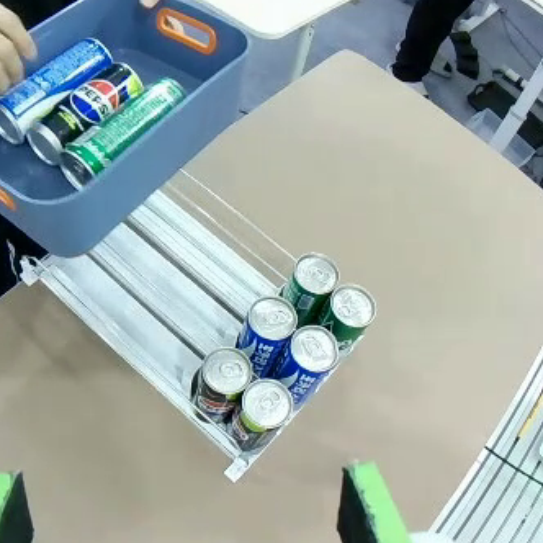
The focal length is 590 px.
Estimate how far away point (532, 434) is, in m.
0.848
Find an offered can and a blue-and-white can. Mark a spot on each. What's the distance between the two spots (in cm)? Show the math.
Offered can: at (269, 327), depth ≈ 59.8 cm
Blue-and-white can: at (311, 355), depth ≈ 58.5 cm
Offset across the image ≈ 5.0 cm
Depth offset = 59.8 − 58.5 = 1.3 cm
Distance = √(offset across the image² + depth offset²) = √(5.0² + 1.3²) = 5.2 cm
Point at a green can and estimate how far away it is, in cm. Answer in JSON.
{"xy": [87, 156], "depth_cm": 50.6}
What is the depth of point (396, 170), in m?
0.903
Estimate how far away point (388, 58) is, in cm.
246.8
